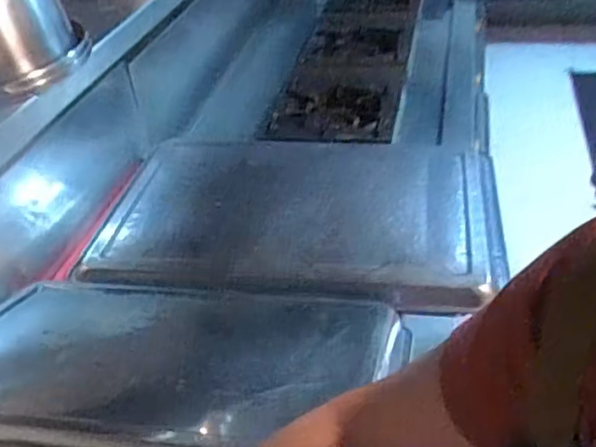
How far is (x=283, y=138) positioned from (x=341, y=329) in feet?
1.947

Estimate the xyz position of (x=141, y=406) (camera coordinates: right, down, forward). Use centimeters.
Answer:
(-19.6, 23.0, 82.3)

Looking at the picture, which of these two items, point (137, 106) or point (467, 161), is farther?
point (137, 106)

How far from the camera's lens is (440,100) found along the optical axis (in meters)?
1.863

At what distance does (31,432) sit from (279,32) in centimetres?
156.8

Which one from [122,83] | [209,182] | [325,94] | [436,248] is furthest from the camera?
[325,94]

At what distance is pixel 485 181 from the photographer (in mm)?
1149

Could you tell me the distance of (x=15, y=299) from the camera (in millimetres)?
931

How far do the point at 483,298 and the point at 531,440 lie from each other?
1.879 feet

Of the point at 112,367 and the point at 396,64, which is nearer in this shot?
the point at 112,367

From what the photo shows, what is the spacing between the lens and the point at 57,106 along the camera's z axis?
116.9cm

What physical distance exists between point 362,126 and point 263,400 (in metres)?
0.784

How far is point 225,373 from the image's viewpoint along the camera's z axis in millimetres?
847

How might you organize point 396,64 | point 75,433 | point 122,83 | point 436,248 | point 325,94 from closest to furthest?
point 75,433
point 436,248
point 122,83
point 325,94
point 396,64

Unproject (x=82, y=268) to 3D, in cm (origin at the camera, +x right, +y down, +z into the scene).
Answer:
(-35.0, 7.3, 106.6)

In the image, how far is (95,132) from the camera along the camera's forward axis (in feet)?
4.446

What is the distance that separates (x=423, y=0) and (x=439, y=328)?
1378 millimetres

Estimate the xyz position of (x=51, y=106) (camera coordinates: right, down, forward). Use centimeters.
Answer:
(-42.9, -20.5, 114.7)

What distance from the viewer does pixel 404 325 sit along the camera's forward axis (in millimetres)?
902

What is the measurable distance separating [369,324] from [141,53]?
746mm

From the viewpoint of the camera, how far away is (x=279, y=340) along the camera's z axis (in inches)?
34.37

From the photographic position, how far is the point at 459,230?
104.3 cm

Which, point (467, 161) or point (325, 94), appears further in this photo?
point (325, 94)
